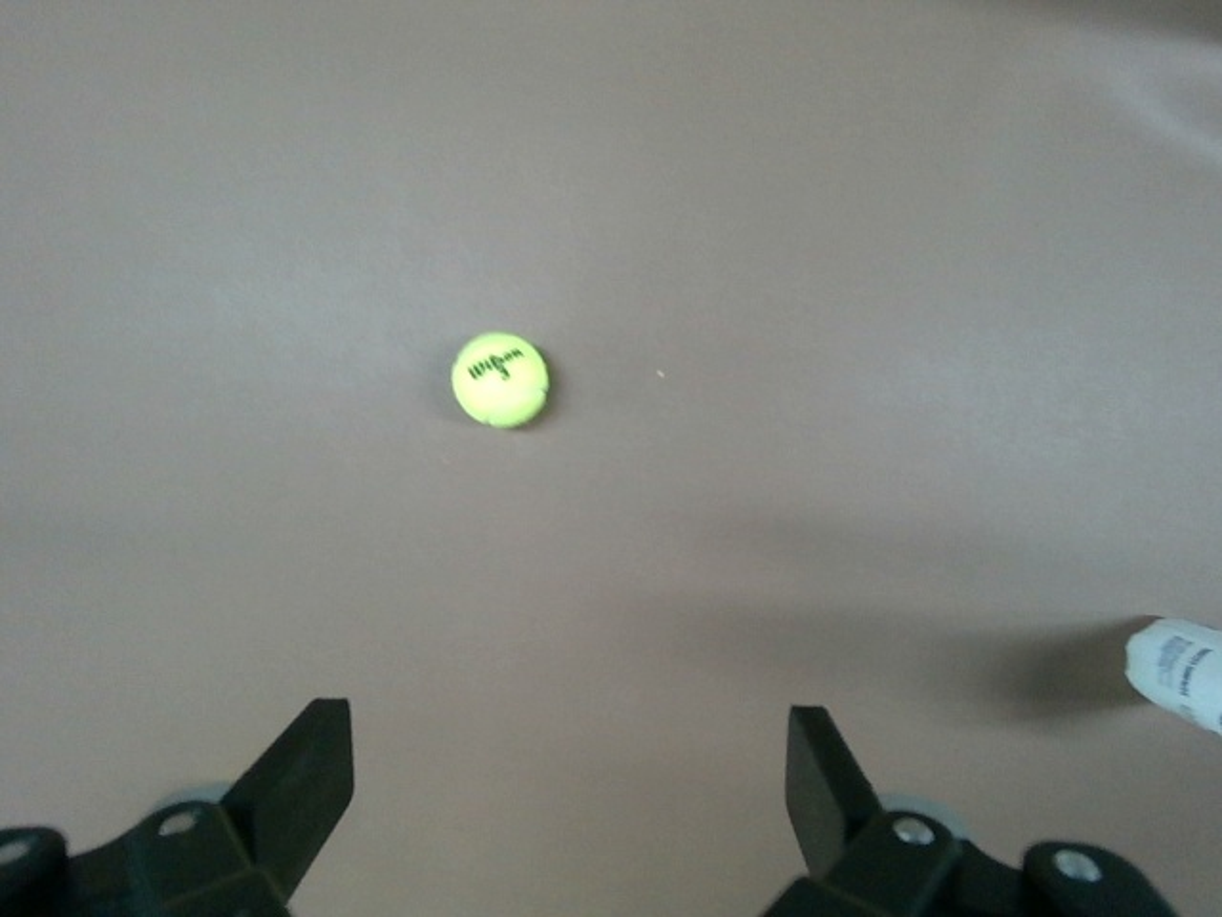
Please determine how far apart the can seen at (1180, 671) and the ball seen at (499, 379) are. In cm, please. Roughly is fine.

54cm.

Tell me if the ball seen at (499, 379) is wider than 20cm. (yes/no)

No.

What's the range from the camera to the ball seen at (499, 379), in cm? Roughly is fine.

52cm.

